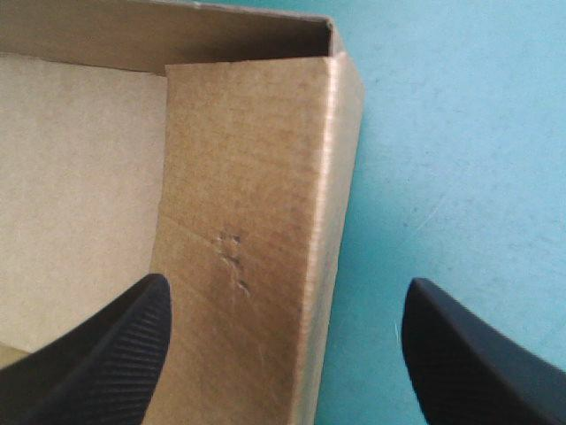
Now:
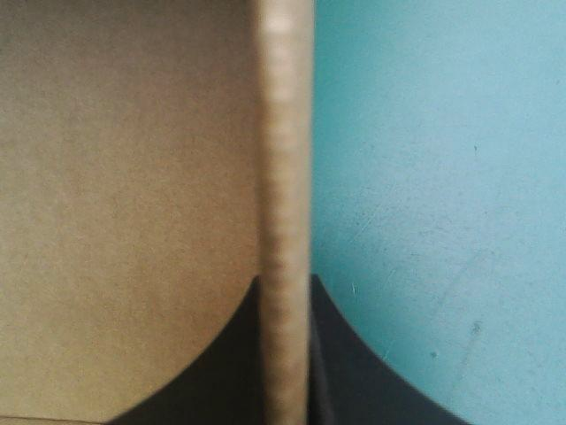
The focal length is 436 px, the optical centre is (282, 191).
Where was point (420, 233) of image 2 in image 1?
[504, 243]
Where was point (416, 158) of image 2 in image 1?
[507, 115]
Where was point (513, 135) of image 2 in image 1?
out of view
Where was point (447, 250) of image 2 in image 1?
[547, 273]
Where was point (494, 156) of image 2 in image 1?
out of view
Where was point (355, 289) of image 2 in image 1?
[393, 328]
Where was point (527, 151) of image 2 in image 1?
out of view
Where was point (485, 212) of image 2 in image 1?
out of view
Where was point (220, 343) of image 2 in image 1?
on the gripper
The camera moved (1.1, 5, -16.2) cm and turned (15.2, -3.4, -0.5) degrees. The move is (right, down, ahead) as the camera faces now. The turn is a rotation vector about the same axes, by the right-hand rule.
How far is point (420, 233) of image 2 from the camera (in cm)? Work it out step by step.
In image 1: (504, 243)
Lens distortion: small
Corrected for the turn = (504, 243) rotated by (-15.2, 3.4, 0.5) degrees = (555, 374)
Shift in y = 374 - 233 = 141 px
Pixels from centre = 374 - 191 = 183 px
Depth = (focal length * move down - pixels from centre * move ahead) / shift = (436 * 5 - 183 * (-16.2)) / 141 = (2180 - (-2964.6)) / 141 = 5144.6 / 141 = 36.5 cm
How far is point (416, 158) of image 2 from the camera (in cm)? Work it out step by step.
In image 1: (507, 115)
Lens distortion: small
Corrected for the turn = (507, 115) rotated by (-15.2, 3.4, 0.5) degrees = (539, 233)
Shift in x = 539 - 416 = 123 px
Pixels from centre = 539 - 282 = 257 px
Depth = (focal length * move right - pixels from centre * move ahead) / shift = (436 * 1.1 - 257 * (-16.2)) / 123 = (479.6 - (-4163.4)) / 123 = 4643 / 123 = 37.7 cm
